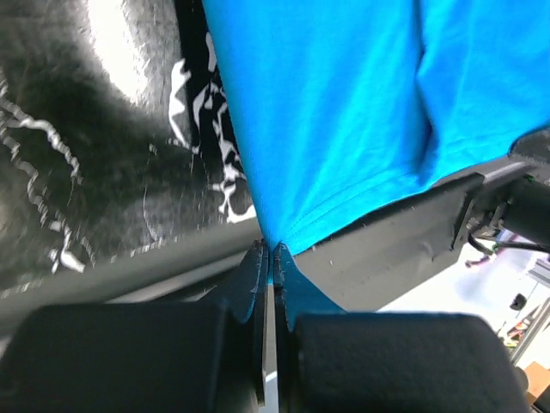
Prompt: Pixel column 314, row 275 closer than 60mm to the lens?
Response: No.

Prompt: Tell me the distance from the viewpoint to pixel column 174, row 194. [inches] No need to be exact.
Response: 6

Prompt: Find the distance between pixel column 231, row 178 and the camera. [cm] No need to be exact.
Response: 17

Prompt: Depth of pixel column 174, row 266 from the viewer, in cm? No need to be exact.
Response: 18

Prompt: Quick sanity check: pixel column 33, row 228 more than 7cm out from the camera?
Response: Yes.

